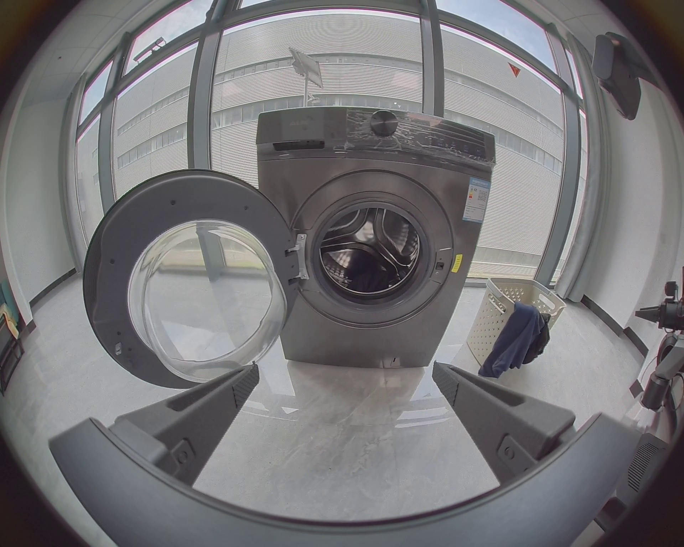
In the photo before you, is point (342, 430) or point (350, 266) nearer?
point (342, 430)

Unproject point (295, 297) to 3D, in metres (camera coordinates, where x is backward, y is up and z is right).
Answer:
(-0.477, -0.065, -0.122)

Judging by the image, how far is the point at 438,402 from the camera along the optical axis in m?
0.540

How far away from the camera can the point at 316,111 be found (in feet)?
1.065

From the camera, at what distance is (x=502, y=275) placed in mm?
1359

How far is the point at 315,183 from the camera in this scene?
15.77 inches

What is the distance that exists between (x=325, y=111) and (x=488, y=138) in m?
0.393

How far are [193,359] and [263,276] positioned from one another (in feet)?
0.788

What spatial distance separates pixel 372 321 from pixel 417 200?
1.235 feet

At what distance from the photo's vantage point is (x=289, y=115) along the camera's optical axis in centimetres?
32.8

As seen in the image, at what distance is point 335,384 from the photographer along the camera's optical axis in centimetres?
62.5

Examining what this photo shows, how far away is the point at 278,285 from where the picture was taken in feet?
1.111

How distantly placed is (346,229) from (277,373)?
2.063 ft

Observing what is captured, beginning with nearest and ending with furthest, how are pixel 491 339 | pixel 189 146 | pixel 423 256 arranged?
pixel 423 256 < pixel 491 339 < pixel 189 146

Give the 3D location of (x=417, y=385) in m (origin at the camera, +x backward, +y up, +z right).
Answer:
(-0.614, -0.435, 0.291)

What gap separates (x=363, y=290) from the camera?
0.682 m

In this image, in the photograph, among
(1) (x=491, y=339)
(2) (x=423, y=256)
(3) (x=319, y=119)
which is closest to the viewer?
(3) (x=319, y=119)

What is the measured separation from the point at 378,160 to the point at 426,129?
0.442 feet

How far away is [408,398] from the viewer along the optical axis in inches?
22.38

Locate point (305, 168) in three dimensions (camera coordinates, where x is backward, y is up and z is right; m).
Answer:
(-0.384, 0.238, -0.083)

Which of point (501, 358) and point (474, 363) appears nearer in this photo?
point (501, 358)

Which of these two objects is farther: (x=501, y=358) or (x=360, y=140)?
(x=501, y=358)

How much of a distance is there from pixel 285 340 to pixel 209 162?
4.241 feet
